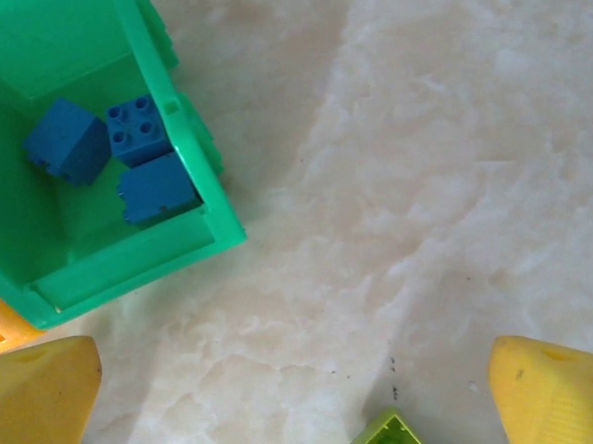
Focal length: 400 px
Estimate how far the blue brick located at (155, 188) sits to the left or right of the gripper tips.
left by 7.5 cm
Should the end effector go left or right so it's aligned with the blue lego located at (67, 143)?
left
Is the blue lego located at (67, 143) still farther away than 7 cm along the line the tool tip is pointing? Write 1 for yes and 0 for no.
1
